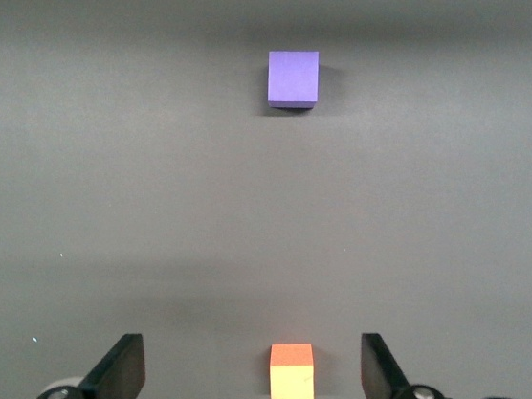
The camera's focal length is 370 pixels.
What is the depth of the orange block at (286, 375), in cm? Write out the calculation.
True span: about 5.9 cm
Edge pixels: (270, 375), (313, 375)
Apparent span = 313 - 270 = 43 px
Distance from the camera = focal length * true span / apparent span = 370 * 5.9 / 43 = 50.8 cm
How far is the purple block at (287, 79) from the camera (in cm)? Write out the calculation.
True span: about 6.1 cm
Edge pixels: (268, 79), (318, 79)
Apparent span = 318 - 268 = 50 px
Distance from the camera = focal length * true span / apparent span = 370 * 6.1 / 50 = 45.1 cm
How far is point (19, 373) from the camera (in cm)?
60.0
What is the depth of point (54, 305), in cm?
57.8
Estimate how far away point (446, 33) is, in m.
0.491
